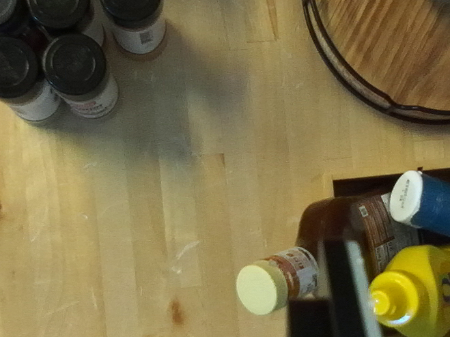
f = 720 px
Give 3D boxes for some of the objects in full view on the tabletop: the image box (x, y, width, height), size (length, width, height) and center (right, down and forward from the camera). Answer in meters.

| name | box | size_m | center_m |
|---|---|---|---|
| spice jar with black lid | [42, 33, 76, 86] | [0.044, 0.041, 0.110] | [-0.106, -0.063, 0.576] |

